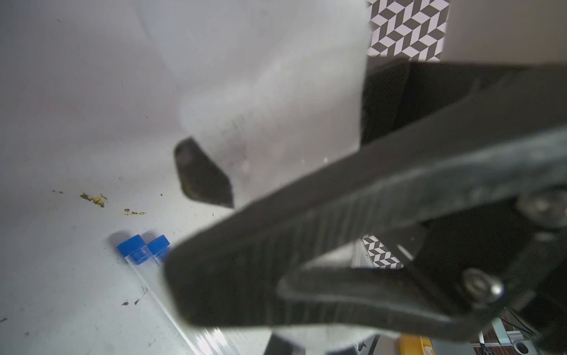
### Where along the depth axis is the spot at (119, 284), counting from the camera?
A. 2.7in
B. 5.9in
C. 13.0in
B

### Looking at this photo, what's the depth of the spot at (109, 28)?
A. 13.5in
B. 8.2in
B

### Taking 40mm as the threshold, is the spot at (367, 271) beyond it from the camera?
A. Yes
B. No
A

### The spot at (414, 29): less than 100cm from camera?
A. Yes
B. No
A

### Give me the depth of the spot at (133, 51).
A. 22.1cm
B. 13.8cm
A

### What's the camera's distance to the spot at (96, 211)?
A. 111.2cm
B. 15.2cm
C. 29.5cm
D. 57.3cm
B

